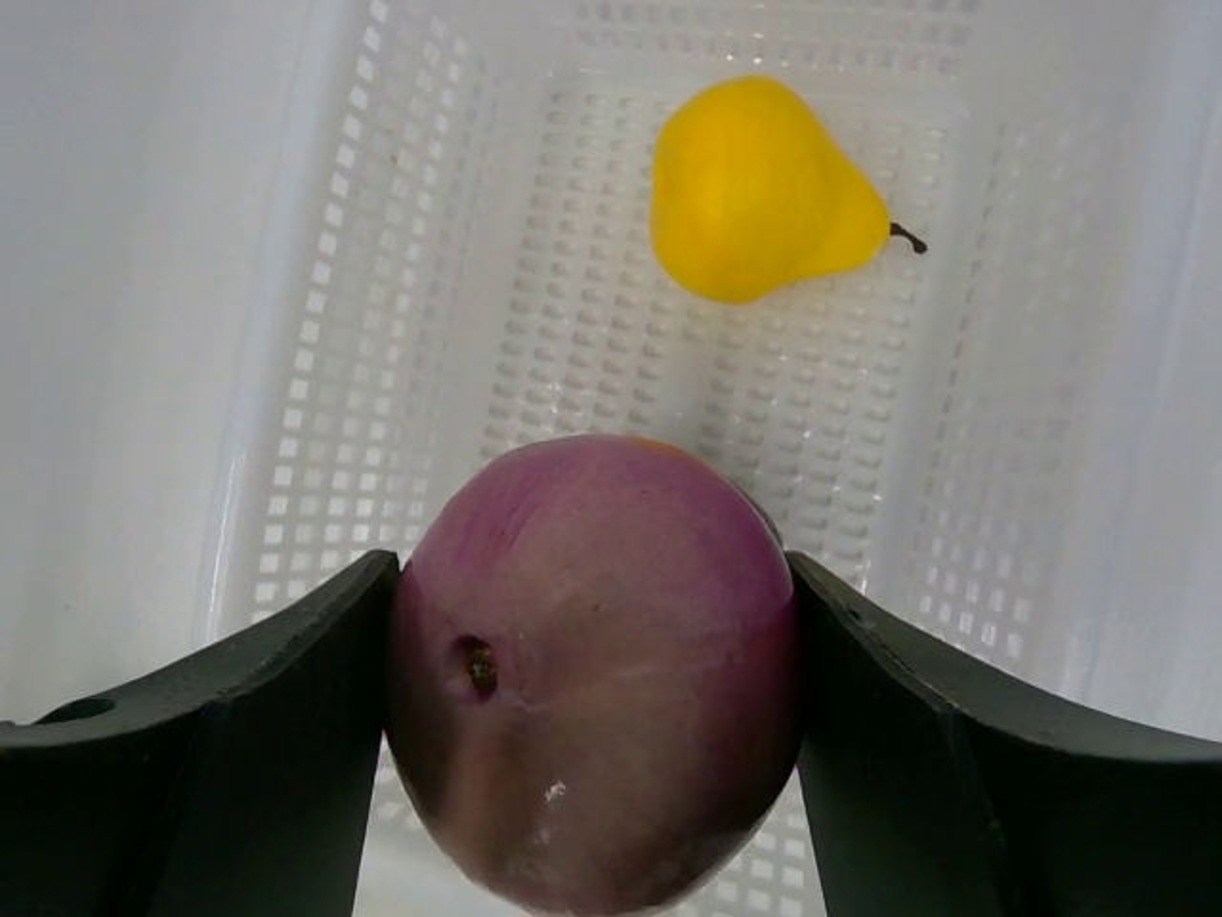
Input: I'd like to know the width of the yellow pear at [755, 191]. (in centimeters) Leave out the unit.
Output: 7.2
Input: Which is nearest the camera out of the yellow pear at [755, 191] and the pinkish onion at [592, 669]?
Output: pinkish onion
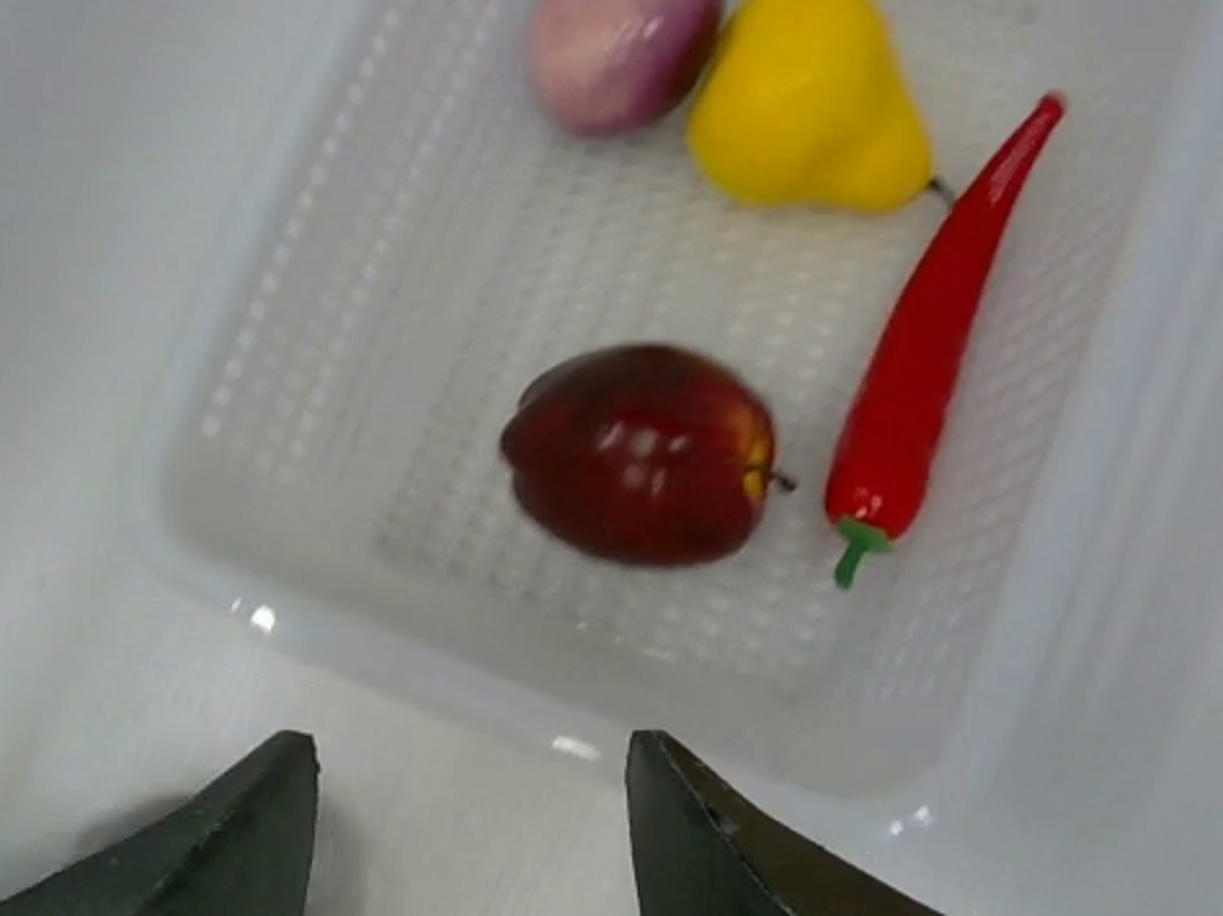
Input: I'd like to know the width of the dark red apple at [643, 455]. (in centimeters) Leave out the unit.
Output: 8.8
